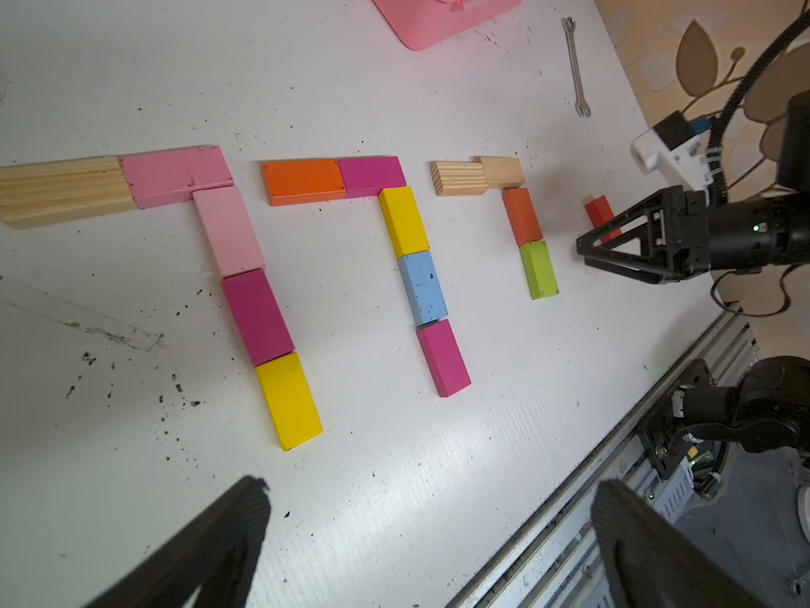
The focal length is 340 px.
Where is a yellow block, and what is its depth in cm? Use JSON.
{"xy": [280, 374], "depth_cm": 23.7}
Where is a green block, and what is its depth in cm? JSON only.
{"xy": [540, 275], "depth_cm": 37.8}
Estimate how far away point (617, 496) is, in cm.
8.5
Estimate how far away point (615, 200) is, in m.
0.503
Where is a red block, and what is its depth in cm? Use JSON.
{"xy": [598, 207], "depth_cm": 45.9}
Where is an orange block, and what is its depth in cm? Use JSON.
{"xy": [297, 180], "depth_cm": 27.2}
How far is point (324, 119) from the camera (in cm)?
31.0
